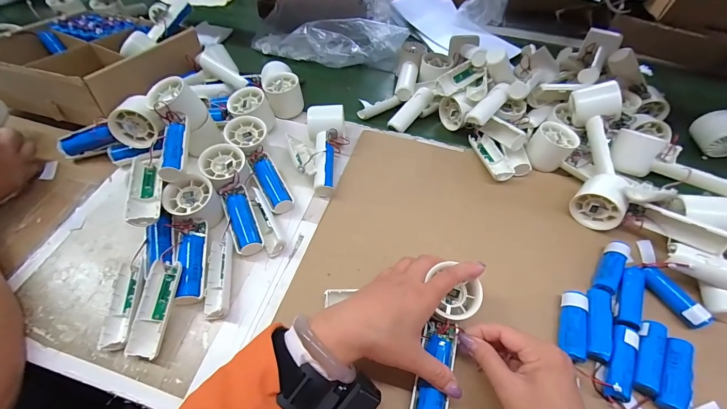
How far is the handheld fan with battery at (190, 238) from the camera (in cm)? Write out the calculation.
Edge pixels: (183, 172), (201, 299)
Actual span ≈ 15.4 cm
Span in pixels = sqrt((201 - 183)^2 + (299 - 172)^2) = 128 px
Focal length ≈ 330 px
Depth = focal length * actual span / span in pixels = 330 * 15.4 / 128 = 39.7 cm
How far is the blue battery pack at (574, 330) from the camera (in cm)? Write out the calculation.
Edge pixels: (576, 290), (574, 362)
Actual span ≈ 7.6 cm
Span in pixels = sqrt((576 - 574)^2 + (362 - 290)^2) = 72 px
Depth = focal length * actual span / span in pixels = 330 * 7.6 / 72 = 34.8 cm
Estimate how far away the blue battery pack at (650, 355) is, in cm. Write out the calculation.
Edge pixels: (654, 321), (644, 395)
Actual span ≈ 7.7 cm
Span in pixels = sqrt((654 - 644)^2 + (395 - 321)^2) = 75 px
Depth = focal length * actual span / span in pixels = 330 * 7.7 / 75 = 33.9 cm
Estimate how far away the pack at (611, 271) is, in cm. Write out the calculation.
Edge pixels: (620, 241), (602, 289)
Actual span ≈ 6.1 cm
Span in pixels = sqrt((620 - 602)^2 + (289 - 241)^2) = 51 px
Depth = focal length * actual span / span in pixels = 330 * 6.1 / 51 = 39.5 cm
